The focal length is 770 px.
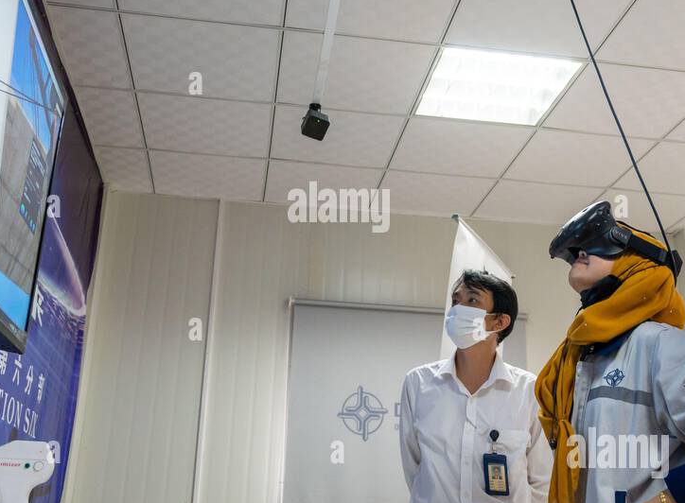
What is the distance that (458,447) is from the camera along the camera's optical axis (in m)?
2.75

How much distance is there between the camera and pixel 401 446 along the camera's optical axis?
112 inches

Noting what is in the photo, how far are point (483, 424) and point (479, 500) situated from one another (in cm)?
28

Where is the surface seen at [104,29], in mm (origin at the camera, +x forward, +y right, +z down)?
(3306, -1029, -959)

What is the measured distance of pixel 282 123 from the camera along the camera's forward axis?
4.00 meters

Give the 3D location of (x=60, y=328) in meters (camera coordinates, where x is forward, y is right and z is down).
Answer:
(3.70, -1.37, 0.37)

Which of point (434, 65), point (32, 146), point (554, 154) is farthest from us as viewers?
point (554, 154)

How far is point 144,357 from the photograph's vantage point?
4494 millimetres

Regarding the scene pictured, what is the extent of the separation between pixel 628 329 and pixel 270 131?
9.05 ft

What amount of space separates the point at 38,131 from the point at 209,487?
2841 mm

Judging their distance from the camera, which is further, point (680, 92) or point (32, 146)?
point (680, 92)

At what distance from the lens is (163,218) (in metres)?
4.78

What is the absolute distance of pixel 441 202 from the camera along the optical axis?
4.88 metres

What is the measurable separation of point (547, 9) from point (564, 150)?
1237mm

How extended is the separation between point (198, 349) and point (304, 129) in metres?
1.68

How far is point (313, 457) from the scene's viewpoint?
173 inches

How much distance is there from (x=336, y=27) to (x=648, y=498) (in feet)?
7.90

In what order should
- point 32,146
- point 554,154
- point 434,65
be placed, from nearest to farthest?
point 32,146
point 434,65
point 554,154

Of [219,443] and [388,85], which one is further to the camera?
[219,443]

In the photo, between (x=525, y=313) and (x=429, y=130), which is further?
(x=525, y=313)

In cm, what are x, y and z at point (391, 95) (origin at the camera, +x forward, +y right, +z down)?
(374, 24, -76)

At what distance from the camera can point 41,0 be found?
312cm

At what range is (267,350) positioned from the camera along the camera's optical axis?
15.2 ft
